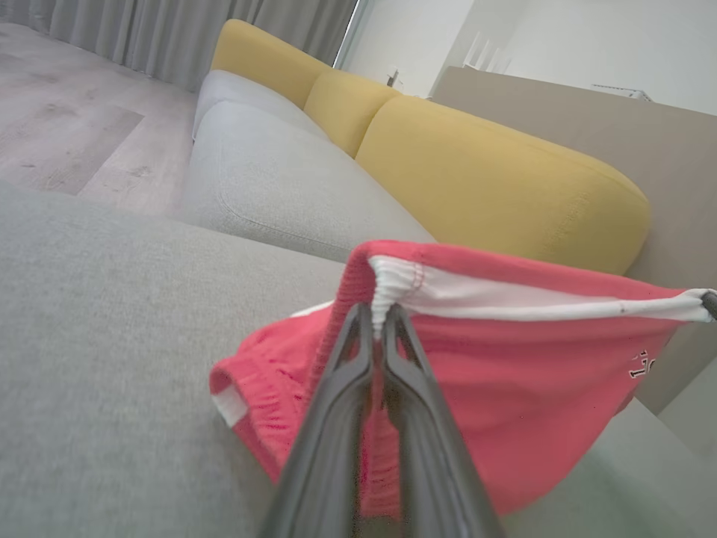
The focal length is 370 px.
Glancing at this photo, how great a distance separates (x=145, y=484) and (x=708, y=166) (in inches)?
43.13

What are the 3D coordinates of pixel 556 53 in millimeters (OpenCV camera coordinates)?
(844, -924, 1536)

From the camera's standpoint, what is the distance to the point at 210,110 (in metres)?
1.366

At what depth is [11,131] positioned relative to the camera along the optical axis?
3.905 feet

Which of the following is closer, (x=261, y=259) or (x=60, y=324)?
(x=60, y=324)

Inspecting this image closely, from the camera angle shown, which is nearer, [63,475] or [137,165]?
[63,475]

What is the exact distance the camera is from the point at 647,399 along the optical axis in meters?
0.818

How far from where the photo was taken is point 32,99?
1490mm

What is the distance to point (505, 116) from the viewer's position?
1343mm

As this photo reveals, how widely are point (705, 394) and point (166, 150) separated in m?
2.081

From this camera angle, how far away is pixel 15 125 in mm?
1225

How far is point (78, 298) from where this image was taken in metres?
0.216

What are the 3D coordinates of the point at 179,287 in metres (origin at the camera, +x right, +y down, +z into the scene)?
(-0.128, 0.013, 0.266)

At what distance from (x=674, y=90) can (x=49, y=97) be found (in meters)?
2.387

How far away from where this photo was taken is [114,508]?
13.6 centimetres

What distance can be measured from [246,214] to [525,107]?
1141 millimetres

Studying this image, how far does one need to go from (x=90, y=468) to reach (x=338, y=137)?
71.43 inches

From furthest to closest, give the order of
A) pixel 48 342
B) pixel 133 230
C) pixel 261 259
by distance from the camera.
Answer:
pixel 261 259 → pixel 133 230 → pixel 48 342

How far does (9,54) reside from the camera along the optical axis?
6.200 ft

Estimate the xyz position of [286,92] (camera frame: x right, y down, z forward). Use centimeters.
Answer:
(-48.9, -120.5, 255.9)

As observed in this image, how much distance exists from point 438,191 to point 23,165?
3.863ft

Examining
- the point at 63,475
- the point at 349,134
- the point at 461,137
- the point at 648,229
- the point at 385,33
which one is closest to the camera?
the point at 63,475

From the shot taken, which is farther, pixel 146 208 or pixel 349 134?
pixel 349 134
